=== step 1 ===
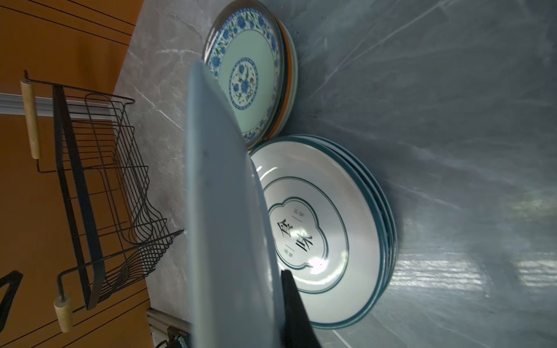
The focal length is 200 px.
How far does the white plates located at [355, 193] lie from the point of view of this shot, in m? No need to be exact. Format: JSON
{"answer_m": 0.15}
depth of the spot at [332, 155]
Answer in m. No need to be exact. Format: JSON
{"answer_m": 0.16}
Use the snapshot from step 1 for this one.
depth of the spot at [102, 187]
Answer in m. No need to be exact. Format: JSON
{"answer_m": 0.70}
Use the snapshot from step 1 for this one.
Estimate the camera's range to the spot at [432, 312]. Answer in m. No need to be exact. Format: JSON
{"answer_m": 0.16}
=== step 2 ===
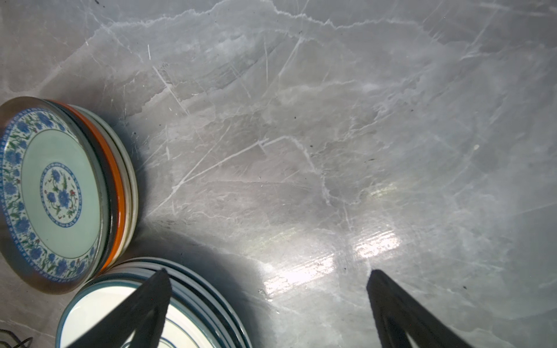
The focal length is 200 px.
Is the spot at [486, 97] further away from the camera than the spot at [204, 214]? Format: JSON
{"answer": false}
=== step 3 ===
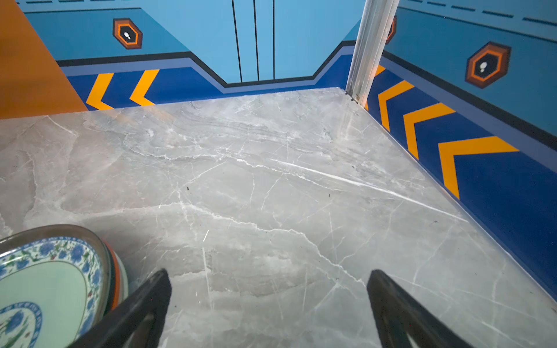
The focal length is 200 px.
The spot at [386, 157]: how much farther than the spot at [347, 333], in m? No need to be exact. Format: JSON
{"answer_m": 0.13}
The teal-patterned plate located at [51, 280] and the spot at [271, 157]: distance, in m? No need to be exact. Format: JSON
{"answer_m": 0.23}
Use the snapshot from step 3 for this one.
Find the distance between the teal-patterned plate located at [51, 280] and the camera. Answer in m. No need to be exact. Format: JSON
{"answer_m": 0.15}
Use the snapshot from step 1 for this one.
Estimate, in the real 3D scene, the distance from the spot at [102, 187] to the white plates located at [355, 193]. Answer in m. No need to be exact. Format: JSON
{"answer_m": 0.87}
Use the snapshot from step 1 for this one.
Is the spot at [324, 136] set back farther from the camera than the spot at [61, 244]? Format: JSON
{"answer": false}
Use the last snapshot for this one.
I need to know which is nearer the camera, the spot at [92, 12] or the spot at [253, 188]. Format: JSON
{"answer": "spot at [253, 188]"}
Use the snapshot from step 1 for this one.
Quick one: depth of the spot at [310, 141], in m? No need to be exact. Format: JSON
{"answer_m": 0.17}
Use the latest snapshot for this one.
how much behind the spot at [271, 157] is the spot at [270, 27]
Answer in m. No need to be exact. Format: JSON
{"answer_m": 0.09}
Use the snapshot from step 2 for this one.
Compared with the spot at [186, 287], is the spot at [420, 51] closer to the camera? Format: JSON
{"answer": true}
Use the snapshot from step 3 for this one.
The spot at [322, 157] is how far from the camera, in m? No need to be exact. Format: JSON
{"answer_m": 0.28}
